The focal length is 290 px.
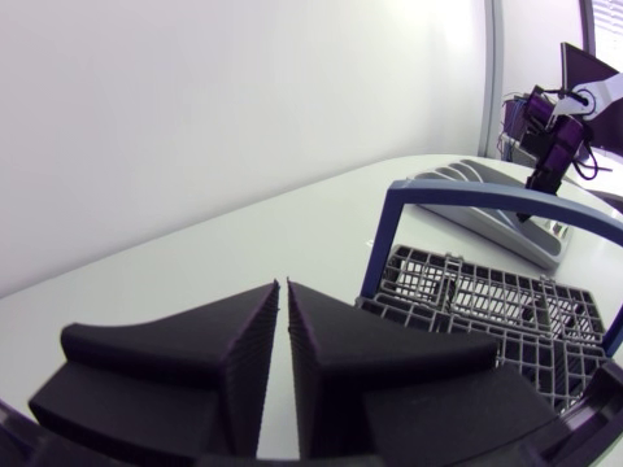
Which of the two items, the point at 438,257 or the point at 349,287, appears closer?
the point at 438,257

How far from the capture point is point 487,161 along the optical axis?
879mm

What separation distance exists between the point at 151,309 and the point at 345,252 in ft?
0.996

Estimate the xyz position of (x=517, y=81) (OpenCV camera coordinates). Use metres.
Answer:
(1.509, -1.040, 1.516)

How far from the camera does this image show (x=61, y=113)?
0.309 m

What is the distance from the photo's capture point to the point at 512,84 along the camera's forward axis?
4.973 feet

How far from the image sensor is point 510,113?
116.8cm

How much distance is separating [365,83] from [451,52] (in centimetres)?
57.3

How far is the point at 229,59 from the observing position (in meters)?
0.466

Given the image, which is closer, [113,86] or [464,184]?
[464,184]

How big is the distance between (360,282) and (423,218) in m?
0.234

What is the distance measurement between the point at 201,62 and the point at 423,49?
0.780 meters

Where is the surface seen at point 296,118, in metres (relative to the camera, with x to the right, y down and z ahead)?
(-0.031, -0.257, 0.624)

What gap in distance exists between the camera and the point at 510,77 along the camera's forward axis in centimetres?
148.0

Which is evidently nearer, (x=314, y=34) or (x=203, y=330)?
(x=203, y=330)

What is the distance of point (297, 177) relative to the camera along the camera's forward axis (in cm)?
69.5

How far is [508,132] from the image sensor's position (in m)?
1.236
